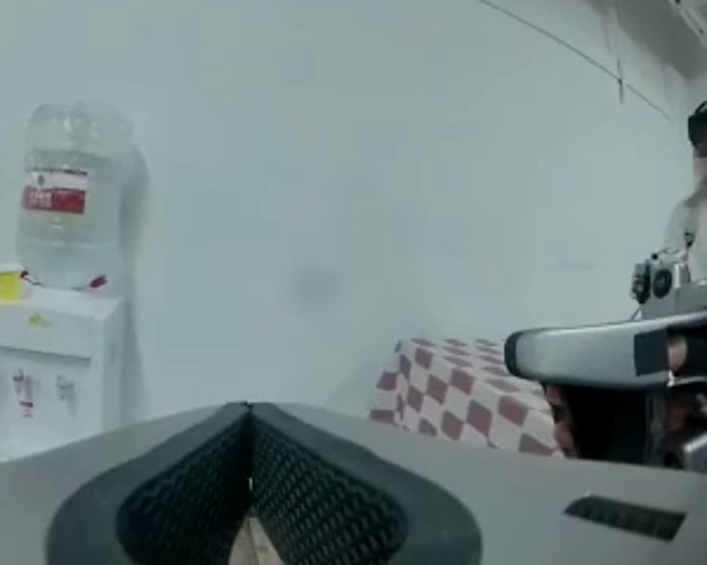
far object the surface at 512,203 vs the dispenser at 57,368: The surface at 512,203
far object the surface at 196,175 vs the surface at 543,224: The surface at 543,224
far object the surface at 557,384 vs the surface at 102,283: The surface at 102,283
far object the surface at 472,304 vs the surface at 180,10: The surface at 472,304
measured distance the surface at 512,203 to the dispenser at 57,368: 1.657 m
